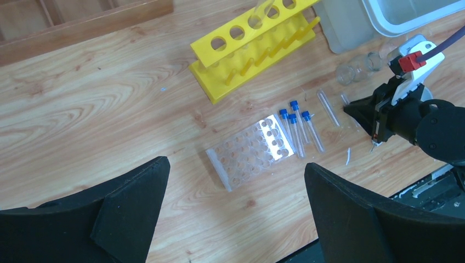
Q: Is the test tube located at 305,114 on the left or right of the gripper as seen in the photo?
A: Right
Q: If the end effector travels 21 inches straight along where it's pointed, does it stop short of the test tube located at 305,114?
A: No
